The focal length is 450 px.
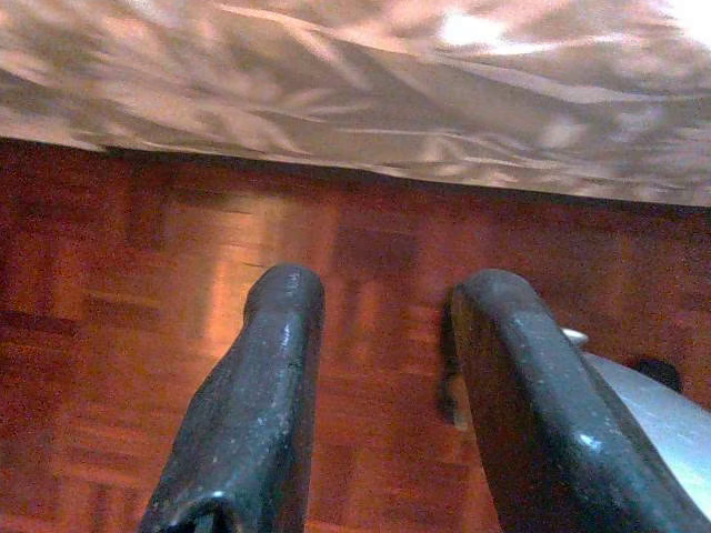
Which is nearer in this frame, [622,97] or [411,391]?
[622,97]

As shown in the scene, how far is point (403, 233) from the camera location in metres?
0.668

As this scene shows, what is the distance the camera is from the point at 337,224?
67.3 centimetres

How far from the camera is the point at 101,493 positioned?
0.697 metres

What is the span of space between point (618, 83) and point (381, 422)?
1.804ft

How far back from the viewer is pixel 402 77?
0.277 meters

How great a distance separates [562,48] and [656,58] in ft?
0.187

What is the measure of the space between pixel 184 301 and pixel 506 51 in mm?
583

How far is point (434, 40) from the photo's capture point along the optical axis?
9.87 inches

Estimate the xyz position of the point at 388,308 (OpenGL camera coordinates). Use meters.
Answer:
(0.041, -0.062, -0.669)

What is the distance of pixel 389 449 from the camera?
0.679 meters

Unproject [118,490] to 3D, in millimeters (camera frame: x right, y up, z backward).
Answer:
(-385, -355, -697)

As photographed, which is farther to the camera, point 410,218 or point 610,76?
point 410,218

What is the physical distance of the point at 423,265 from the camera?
2.202ft

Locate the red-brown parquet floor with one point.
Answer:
(133, 290)

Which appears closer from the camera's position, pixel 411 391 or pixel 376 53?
pixel 376 53

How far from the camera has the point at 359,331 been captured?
0.674 m

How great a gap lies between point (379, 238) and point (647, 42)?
44.9cm
